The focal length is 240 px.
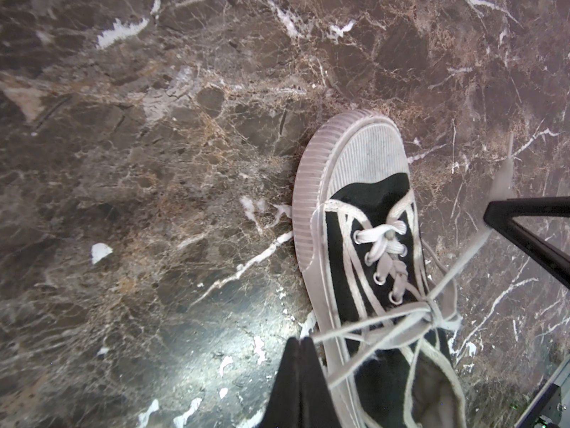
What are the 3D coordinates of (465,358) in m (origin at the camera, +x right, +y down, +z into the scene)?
(0.228, 0.170, 0.289)

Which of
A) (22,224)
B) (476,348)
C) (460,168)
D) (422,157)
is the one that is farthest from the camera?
(476,348)

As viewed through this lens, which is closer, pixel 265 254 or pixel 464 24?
pixel 265 254

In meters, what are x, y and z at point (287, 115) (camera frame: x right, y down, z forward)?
(0.002, -0.067, 0.174)

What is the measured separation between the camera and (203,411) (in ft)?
0.533

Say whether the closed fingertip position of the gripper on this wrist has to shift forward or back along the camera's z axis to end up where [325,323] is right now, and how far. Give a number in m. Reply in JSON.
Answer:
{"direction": "forward", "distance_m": 0.072}

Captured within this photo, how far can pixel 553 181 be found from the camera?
36.8cm

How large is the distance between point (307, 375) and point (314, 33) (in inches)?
8.01

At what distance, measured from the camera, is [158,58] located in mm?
141

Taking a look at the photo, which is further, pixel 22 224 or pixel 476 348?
pixel 476 348

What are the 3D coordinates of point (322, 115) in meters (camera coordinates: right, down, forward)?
(0.029, -0.072, 0.186)

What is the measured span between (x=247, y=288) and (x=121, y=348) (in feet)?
0.250

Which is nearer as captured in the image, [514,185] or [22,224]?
[22,224]

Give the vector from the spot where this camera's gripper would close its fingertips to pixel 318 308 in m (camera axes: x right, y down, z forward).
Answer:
(0.020, 0.012, 0.076)

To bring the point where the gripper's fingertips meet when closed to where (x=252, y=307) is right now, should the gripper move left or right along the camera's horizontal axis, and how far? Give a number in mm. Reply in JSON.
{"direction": "left", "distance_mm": 27}

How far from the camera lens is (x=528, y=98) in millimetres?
320

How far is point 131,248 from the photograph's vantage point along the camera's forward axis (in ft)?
0.462

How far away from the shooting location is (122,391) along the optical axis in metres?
0.143

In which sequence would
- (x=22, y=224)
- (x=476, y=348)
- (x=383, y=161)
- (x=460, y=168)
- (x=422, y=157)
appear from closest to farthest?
1. (x=22, y=224)
2. (x=383, y=161)
3. (x=422, y=157)
4. (x=460, y=168)
5. (x=476, y=348)

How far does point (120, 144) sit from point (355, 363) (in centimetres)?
17.8

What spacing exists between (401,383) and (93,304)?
0.604 feet

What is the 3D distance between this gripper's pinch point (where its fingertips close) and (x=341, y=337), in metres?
0.071

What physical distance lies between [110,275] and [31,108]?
0.279 ft

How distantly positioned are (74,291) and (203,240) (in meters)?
0.068

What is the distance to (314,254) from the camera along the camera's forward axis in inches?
6.24

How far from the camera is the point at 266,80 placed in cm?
16.6

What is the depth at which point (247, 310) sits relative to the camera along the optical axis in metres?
0.170
